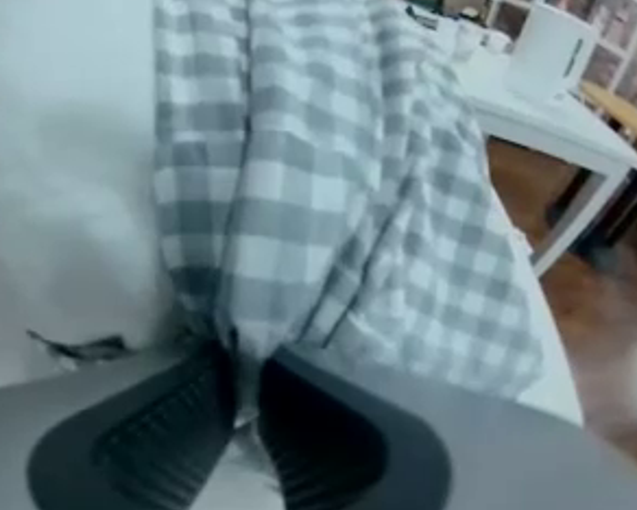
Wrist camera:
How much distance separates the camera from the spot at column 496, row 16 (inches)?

Roughly 84.1 inches from the viewpoint.

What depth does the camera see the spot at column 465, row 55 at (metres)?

About 0.804 metres from the camera.

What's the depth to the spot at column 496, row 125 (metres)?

Maybe 0.672 metres.

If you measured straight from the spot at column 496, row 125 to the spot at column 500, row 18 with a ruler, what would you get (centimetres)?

~241.4 centimetres

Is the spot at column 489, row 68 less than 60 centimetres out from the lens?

no

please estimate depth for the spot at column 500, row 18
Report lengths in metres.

It's roughly 2.143 metres from the lens.

